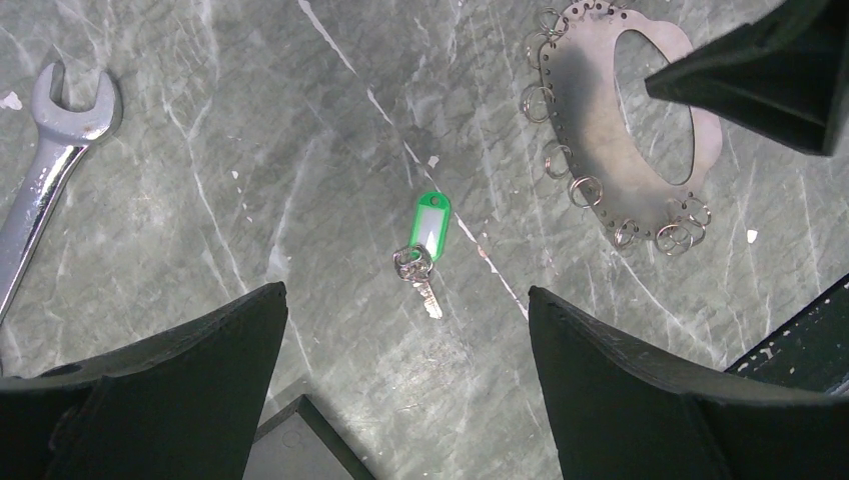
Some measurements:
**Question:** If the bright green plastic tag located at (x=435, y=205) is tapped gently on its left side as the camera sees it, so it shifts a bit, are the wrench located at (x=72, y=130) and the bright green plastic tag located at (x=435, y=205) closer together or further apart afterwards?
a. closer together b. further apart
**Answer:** b

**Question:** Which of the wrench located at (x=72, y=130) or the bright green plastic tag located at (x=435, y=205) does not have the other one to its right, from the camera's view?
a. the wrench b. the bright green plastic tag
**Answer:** b

